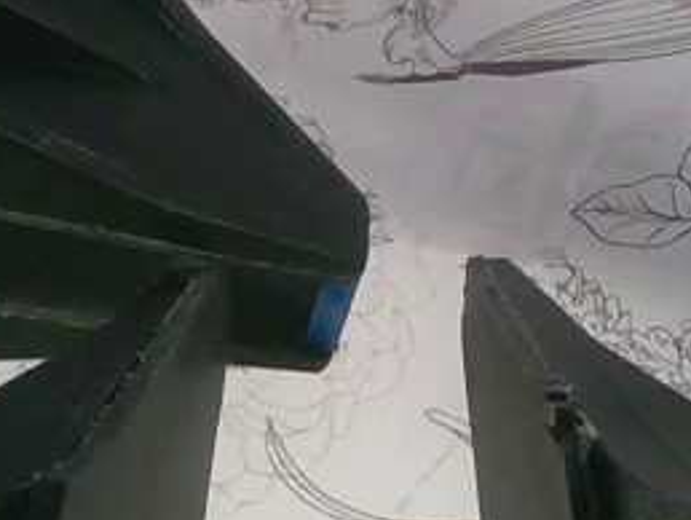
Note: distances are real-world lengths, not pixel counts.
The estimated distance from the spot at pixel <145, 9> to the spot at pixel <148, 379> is 7.4 centimetres.
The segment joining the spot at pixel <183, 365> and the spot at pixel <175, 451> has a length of 0.9 centimetres.
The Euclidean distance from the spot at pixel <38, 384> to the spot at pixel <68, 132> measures 4.4 centimetres.
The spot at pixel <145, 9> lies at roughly 15.3 centimetres from the camera.
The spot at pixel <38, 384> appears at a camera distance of 9.6 centimetres.
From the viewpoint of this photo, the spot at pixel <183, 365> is 11.0 centimetres away.
